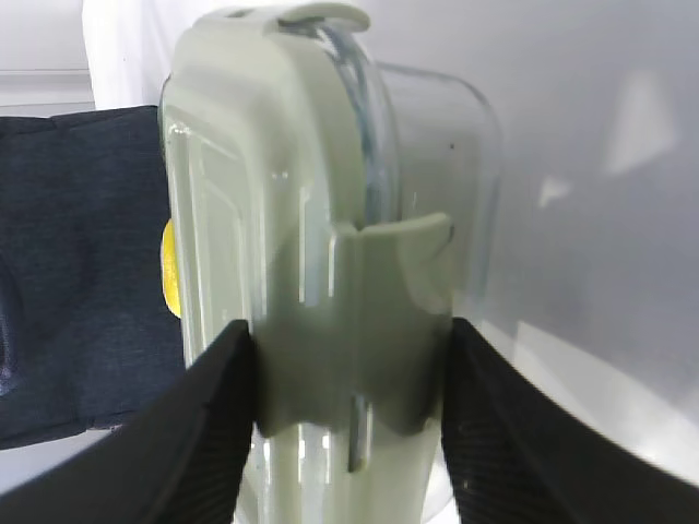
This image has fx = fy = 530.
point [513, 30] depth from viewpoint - 0.120 metres
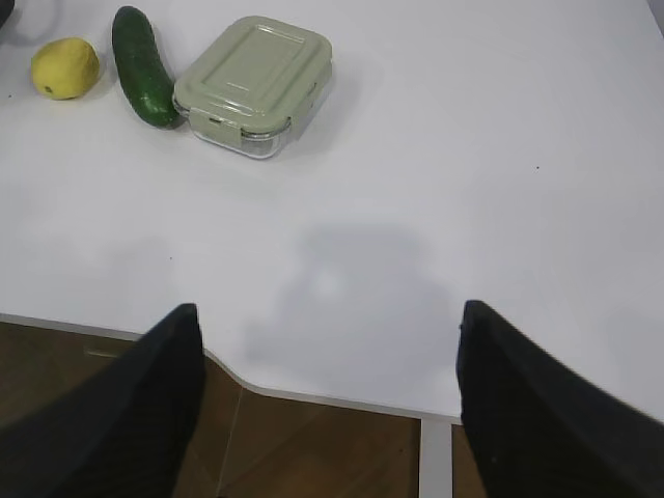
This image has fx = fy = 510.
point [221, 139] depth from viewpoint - 0.431 metres
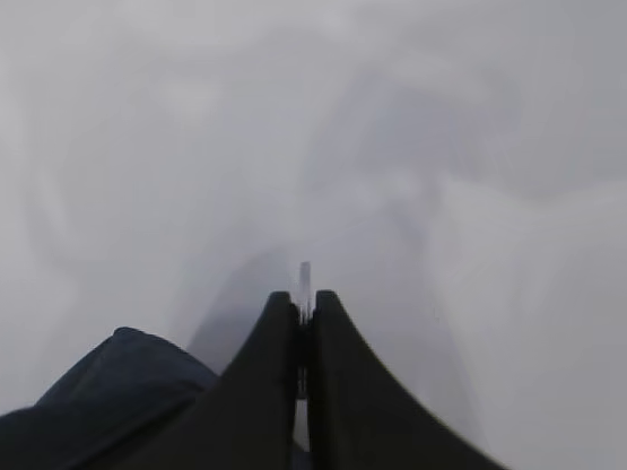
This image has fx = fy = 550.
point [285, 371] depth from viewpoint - 0.088 metres
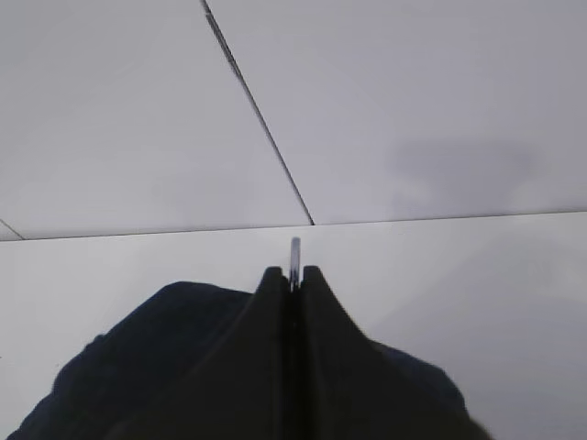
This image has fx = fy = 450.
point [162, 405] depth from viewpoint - 0.064 metres
